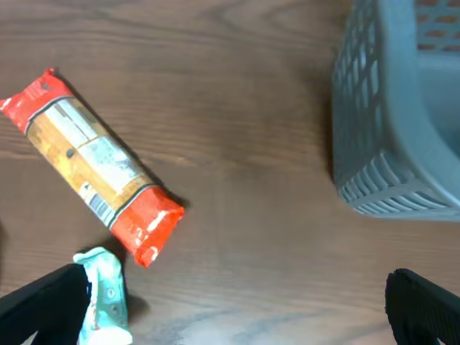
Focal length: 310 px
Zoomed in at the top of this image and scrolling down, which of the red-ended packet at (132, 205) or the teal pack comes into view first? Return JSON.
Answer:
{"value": "the red-ended packet"}
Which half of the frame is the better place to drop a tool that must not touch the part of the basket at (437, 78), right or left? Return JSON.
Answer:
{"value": "left"}
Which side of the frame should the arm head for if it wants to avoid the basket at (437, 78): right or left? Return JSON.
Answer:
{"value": "left"}
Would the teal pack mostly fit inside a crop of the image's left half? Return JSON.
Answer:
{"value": "yes"}
